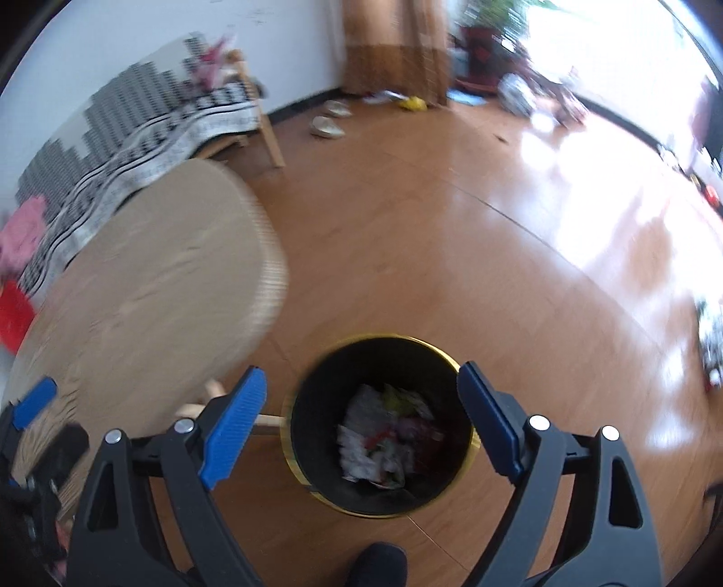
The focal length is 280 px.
### The black bin at (378, 427) vs the spot at pixel (321, 368), which is nearer the lens? Tell me briefly.
The spot at pixel (321, 368) is closer to the camera.

### How much distance separates the camera from the spot at pixel (429, 128), in meters? Tell me briefly.
I'd say 1.232 m.

### What's the depth of the spot at pixel (407, 448) in this frame, in meters? Tell me briefly.
About 0.452 m from the camera.

### What's the distance to the spot at pixel (234, 479) from the camera position, in meters? Tell me briefly.
0.485 m, roughly.

